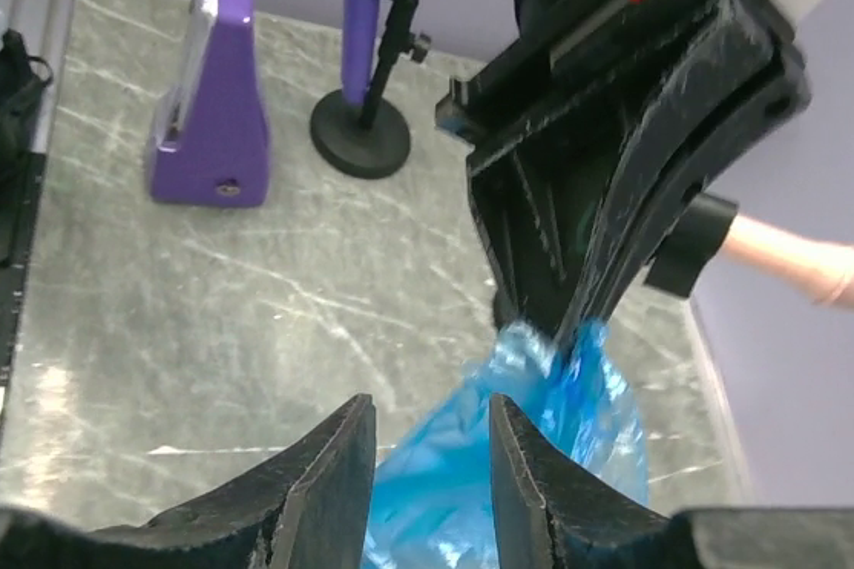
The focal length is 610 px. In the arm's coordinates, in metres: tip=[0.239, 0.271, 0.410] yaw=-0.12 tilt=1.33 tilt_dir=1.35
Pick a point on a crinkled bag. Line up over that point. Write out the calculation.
Crinkled bag: pixel (557, 396)
Spot straight below the gripper: (266, 550)
Gap right in the image ≈ 0.048 m
Gap up in the image ≈ 0.016 m
Image right, in the arm's axes = (cos(yaw), sin(yaw)) = (cos(-0.12), sin(-0.12)) = (0.993, -0.120)
Image up, in the arm's axes = (-sin(yaw), cos(yaw)) = (0.120, 0.993)
Move = gap right · image right + gap up · image up = 0.048 · (0.993, -0.120) + 0.016 · (0.120, 0.993) = (0.050, 0.010) m
Goal = tip + move = (0.239, 0.271) + (0.050, 0.010) = (0.289, 0.281) m
Length of the move = √(0.050² + 0.010²) = 0.051 m
Lined up before the move (within 0.02 m)? 0.051 ≥ 0.02, so no
